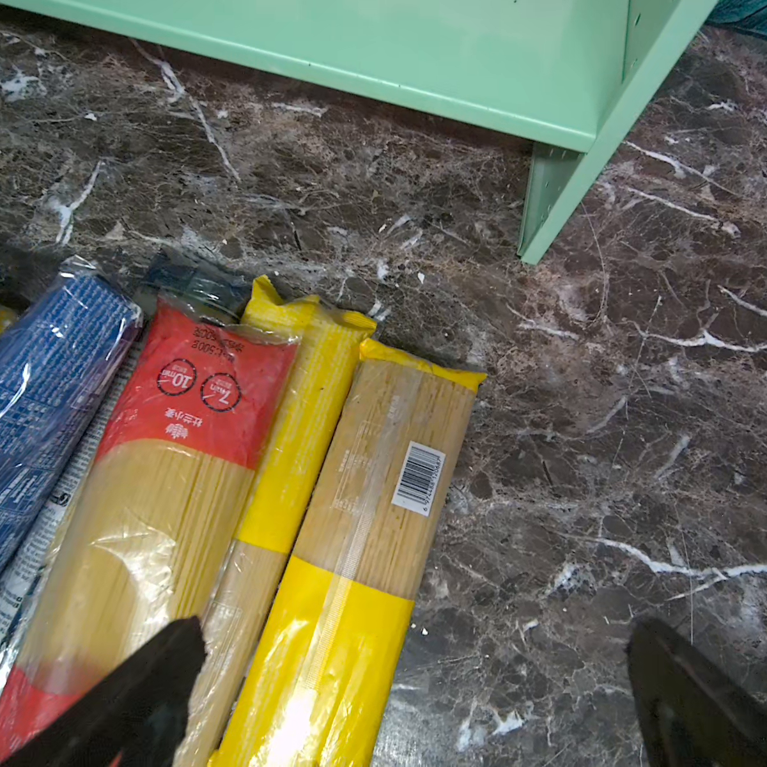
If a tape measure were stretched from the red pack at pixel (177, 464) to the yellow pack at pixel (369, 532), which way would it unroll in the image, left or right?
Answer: right
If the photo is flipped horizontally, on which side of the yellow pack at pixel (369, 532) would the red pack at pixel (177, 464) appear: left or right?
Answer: right
